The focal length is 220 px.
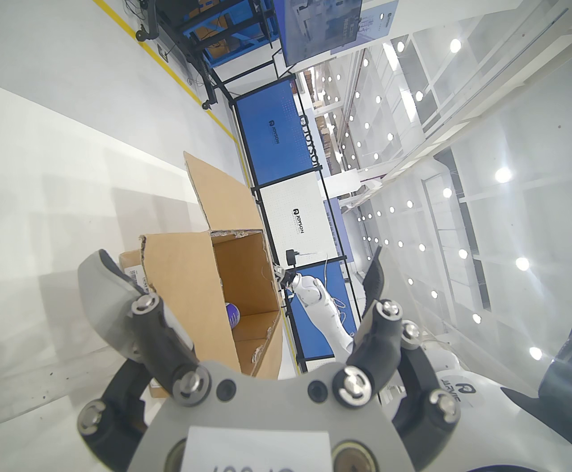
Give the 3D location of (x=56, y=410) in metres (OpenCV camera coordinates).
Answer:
(-0.213, 0.168, 0.183)

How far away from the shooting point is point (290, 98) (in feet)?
10.50

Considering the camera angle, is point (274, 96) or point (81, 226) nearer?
point (81, 226)

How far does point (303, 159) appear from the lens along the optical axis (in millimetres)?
3182

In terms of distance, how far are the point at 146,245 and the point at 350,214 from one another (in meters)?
7.07

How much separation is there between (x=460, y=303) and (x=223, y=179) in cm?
655.7

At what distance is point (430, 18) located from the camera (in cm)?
248.0

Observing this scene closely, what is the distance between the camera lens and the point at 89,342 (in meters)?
0.24

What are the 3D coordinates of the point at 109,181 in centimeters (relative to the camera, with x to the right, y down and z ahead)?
(-26.4, -9.5, 33.5)

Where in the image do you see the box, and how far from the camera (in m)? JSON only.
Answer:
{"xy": [179, 263], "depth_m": 0.215}

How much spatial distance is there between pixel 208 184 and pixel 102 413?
30.8 centimetres

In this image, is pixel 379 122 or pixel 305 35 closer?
pixel 305 35

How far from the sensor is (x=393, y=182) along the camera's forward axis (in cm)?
620.5

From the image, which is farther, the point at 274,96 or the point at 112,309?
the point at 274,96

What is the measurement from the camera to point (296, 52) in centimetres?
221.1

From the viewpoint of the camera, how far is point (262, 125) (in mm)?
3314

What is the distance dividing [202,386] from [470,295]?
639.7 cm

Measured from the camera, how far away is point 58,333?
0.704 ft
